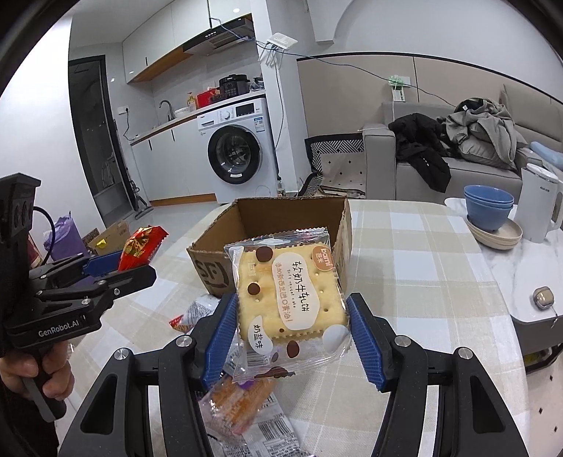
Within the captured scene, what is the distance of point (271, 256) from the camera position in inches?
5.01

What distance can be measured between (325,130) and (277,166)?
936 mm

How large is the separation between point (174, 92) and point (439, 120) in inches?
132.21

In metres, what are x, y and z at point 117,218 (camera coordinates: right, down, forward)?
(-2.602, -0.202, 2.893)

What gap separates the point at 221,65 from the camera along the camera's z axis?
2.239 meters

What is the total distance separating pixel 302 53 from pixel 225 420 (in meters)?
2.848

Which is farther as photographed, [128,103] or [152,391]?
[128,103]

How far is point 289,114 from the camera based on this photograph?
1.764 metres

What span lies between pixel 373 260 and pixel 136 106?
3743 millimetres

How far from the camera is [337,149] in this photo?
2395 millimetres

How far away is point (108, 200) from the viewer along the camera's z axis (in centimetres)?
312.3

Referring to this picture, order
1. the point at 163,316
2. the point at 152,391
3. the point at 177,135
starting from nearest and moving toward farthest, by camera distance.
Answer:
the point at 152,391 → the point at 163,316 → the point at 177,135

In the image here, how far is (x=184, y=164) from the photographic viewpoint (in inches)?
93.26

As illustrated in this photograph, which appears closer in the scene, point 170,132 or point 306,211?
point 306,211

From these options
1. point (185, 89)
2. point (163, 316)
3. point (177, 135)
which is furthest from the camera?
point (185, 89)

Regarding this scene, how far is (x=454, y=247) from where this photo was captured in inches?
14.66

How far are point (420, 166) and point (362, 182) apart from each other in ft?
3.294

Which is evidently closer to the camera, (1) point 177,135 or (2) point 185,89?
(1) point 177,135

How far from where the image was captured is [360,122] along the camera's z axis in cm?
224.7

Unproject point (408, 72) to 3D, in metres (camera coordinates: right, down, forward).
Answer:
(1.384, -1.797, 1.786)

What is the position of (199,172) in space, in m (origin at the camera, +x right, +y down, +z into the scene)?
(-0.918, -0.634, 2.344)

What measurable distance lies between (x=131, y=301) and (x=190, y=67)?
322.4 cm

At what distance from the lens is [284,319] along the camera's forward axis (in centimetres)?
10.2
